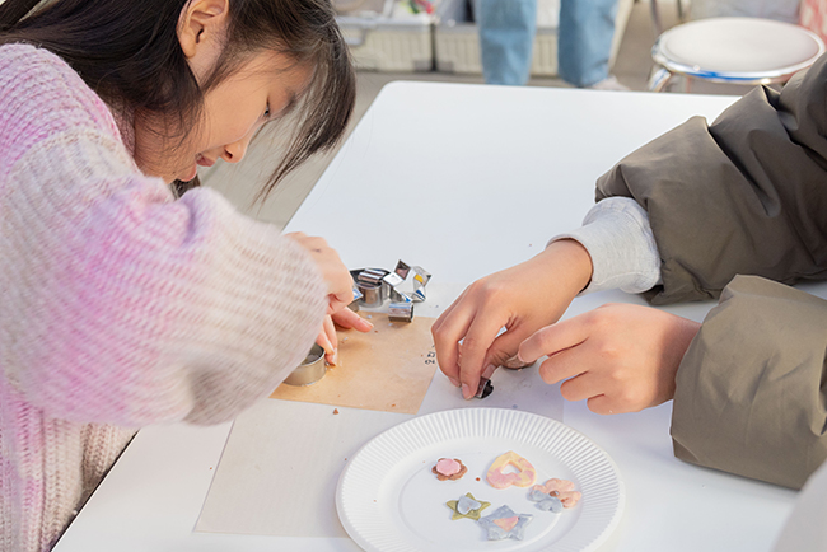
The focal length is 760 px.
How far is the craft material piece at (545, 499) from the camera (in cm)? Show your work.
Edge pixels: (529, 491), (561, 511)
Real size across the line of sight: about 2.8 cm
Size in the image = sqrt((561 - 529)^2 + (511 - 491)^2) = 38 px
Distance = focal length * real size / size in the image = 760 * 2.8 / 38 = 56.0 cm
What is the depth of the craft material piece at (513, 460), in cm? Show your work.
Edge pixels: (486, 473), (536, 473)
Real size across the line of sight: about 3.9 cm
Size in the image = 536 - 486 = 50 px
Distance = focal length * real size / size in the image = 760 * 3.9 / 50 = 59.3 cm
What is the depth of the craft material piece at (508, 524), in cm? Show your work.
Edge pixels: (478, 520), (531, 519)
Real size across the line of sight: about 3.9 cm
Size in the image = sqrt((531 - 478)^2 + (520 - 519)^2) = 53 px
Distance = focal length * real size / size in the image = 760 * 3.9 / 53 = 55.9 cm
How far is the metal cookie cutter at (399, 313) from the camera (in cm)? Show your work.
Edge pixels: (387, 312), (413, 312)
Real size across the line of sight: about 2.7 cm
Size in the image = 413 - 387 = 26 px
Distance = focal length * real size / size in the image = 760 * 2.7 / 26 = 78.9 cm
